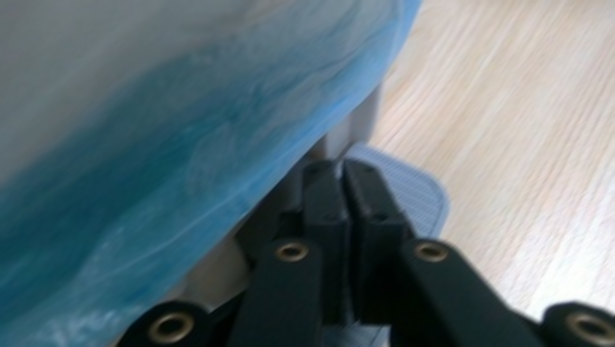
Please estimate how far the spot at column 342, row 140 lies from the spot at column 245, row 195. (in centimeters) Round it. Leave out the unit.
5
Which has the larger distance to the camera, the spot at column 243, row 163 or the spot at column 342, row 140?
spot at column 342, row 140
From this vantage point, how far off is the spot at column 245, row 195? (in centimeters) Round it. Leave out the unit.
8
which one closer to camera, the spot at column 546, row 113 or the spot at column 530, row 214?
spot at column 530, row 214
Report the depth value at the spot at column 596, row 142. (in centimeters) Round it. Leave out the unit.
14
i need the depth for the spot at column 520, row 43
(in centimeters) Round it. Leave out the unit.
17
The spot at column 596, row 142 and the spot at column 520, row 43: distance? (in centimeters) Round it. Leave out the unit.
6
